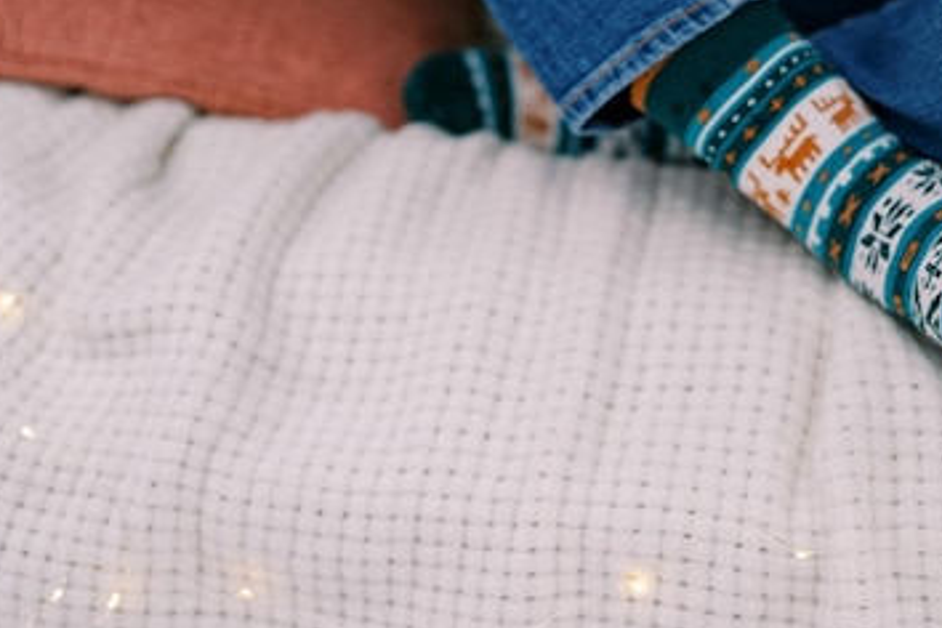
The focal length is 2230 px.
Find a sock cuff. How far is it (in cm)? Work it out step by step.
Location: (711, 62)
Opposite edges: (650, 115), (778, 6)
Size in pixels = sqrt((778 - 650)^2 + (115 - 6)^2) = 168 px
Physical size: about 8.7 cm
Distance from the camera = focal length * physical size / size in pixels = 2230 * 8.7 / 168 = 115.5 cm
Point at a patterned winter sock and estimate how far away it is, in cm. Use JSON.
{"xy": [906, 222], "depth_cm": 112.1}
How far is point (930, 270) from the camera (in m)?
1.098
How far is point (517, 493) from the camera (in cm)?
109.6
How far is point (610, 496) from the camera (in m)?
1.092
